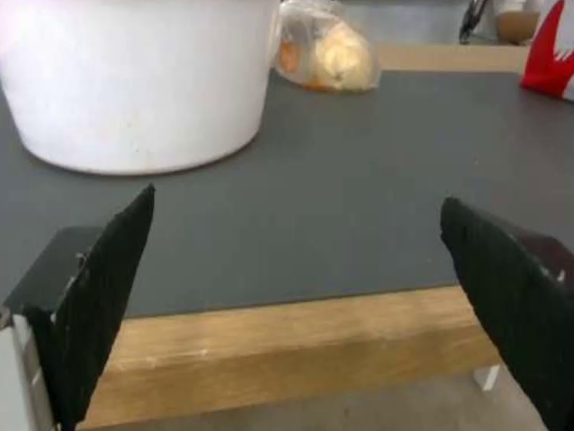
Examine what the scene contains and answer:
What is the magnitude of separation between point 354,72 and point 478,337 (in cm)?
31.5

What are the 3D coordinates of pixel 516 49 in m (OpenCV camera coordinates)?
(0.492, -0.268, 0.824)

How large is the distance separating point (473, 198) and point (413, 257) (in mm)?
87

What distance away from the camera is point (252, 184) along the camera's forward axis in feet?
0.821

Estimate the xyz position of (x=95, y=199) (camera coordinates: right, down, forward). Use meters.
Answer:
(-0.116, -0.007, 0.220)

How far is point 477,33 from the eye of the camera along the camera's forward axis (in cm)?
234.9

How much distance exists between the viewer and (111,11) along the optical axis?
19.4 centimetres

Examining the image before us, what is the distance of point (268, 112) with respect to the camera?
367 millimetres

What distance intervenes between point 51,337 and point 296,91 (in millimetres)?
386

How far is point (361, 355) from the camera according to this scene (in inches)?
6.16

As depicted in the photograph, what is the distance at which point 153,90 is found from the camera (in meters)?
0.219

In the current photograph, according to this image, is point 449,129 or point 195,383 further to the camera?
point 449,129

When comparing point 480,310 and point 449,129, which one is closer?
point 480,310

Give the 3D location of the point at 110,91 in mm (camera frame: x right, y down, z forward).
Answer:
(-103, -54, 212)

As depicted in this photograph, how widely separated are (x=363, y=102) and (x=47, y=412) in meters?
0.389

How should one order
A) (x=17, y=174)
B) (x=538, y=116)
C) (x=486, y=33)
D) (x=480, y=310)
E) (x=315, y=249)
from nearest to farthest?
(x=480, y=310)
(x=315, y=249)
(x=17, y=174)
(x=538, y=116)
(x=486, y=33)

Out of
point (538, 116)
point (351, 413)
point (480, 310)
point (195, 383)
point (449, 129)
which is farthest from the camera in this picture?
point (351, 413)

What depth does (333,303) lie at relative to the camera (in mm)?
171

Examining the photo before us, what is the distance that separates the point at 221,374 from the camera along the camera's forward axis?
0.466 feet

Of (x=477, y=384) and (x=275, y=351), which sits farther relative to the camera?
(x=477, y=384)

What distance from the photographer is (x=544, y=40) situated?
0.477m

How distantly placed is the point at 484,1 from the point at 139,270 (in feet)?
8.585

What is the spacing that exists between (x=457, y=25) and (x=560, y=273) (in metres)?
3.720
